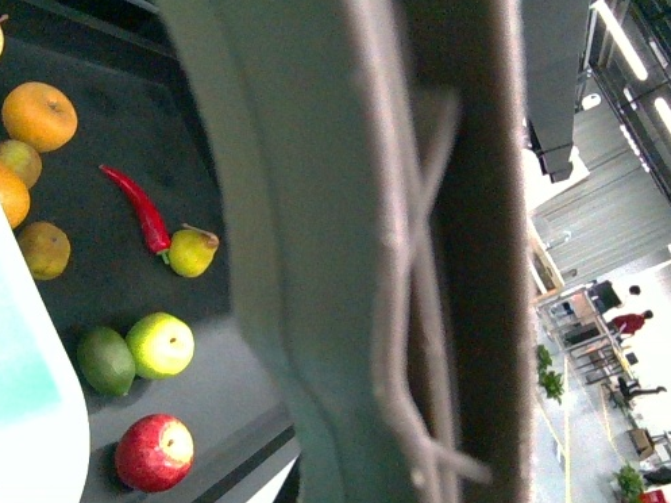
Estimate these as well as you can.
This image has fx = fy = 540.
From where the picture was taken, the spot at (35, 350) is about 8.0 inches away.
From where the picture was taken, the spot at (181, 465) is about 20.2 inches away.
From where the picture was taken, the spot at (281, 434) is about 30.1 inches away.
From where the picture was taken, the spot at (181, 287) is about 29.0 inches away.
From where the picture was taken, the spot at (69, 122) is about 25.1 inches away.
